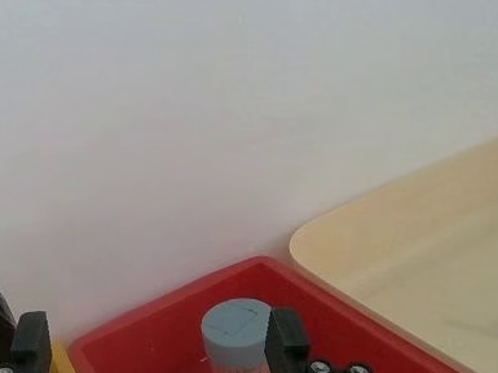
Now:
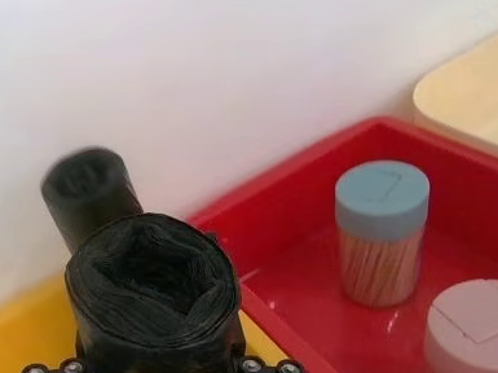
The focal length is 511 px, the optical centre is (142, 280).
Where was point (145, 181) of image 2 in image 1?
[45, 301]
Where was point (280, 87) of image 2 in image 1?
[167, 229]
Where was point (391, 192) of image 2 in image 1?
[244, 327]
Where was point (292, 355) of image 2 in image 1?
out of view
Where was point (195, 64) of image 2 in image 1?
[88, 207]
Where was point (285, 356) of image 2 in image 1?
out of view
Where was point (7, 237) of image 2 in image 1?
out of view
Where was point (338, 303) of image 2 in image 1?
out of view
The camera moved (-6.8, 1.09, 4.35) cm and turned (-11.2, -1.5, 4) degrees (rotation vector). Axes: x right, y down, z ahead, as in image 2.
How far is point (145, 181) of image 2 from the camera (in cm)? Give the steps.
Same point in image 1: (45, 301)
Lens distortion: small
Without the rotation = (45, 301) rotated by (11.2, 1.5, -4) degrees = (56, 207)
Parallax in x = 56 - 145 = -89 px
Pixels from centre = 56 - 142 = -86 px
Depth = (focal length * move right - pixels from centre * move ahead) / parallax = (511 * (-6.8) - (-86) * 4.35) / (-89) = (-3474.8 - (-374.1)) / (-89) = -3100.7 / (-89) = 34.8 cm
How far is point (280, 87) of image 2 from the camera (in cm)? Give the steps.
Same point in image 1: (167, 229)
Lens distortion: small
Without the rotation = (167, 229) rotated by (11.2, 1.5, -4) degrees = (174, 122)
Parallax in x = 174 - 280 = -106 px
Pixels from centre = 174 - 142 = 32 px
Depth = (focal length * move right - pixels from centre * move ahead) / parallax = (511 * (-6.8) - 32 * 4.35) / (-106) = (-3474.8 - 139.2) / (-106) = -3614 / (-106) = 34.1 cm
